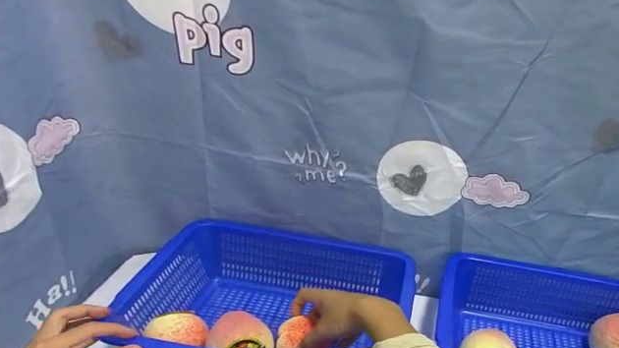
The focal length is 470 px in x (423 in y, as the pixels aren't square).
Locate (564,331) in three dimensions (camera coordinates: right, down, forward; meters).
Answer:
(0.393, 0.267, 0.647)

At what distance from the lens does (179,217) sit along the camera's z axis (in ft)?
2.57

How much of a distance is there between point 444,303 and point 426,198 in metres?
0.17

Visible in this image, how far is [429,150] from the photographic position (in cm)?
61.8

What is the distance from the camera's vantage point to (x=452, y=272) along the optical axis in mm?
637

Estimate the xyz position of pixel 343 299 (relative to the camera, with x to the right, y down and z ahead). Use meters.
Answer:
(0.036, 0.156, 0.514)

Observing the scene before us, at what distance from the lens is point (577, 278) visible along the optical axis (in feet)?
2.11

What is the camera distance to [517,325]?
665 millimetres

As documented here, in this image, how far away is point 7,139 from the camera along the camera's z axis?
571mm

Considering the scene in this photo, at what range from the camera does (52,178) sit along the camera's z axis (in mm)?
659

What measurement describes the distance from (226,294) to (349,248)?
209 mm

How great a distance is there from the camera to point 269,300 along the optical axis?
2.387 ft

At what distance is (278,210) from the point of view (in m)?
0.73

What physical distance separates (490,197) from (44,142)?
1.855 ft

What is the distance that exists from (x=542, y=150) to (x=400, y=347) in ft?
1.16

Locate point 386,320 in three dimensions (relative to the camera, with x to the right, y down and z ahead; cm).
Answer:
(7.7, 16.6, 46.1)

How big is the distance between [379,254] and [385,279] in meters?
0.05
